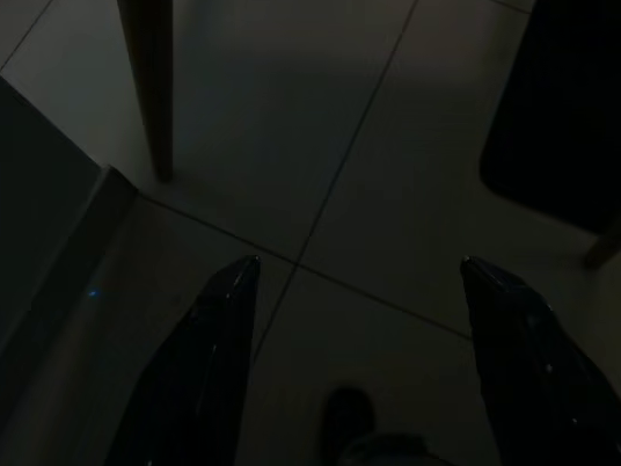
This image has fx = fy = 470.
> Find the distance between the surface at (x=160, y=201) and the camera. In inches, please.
28.5 in
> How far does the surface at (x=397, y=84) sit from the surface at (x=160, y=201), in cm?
44.0 cm
